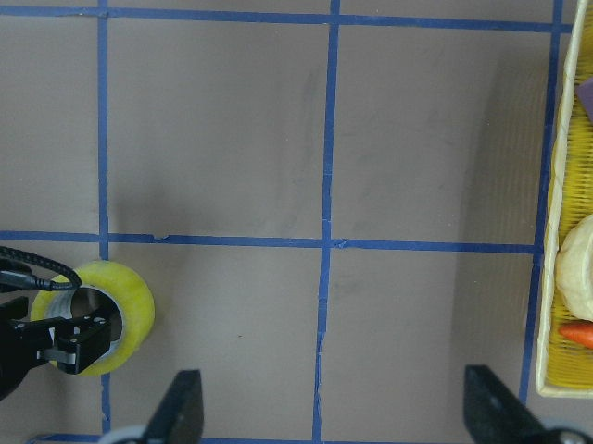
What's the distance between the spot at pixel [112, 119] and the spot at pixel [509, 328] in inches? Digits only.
19.5
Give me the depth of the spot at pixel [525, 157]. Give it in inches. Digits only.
18.4
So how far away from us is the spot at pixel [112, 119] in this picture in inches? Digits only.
18.0
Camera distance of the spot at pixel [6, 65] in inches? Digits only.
17.7
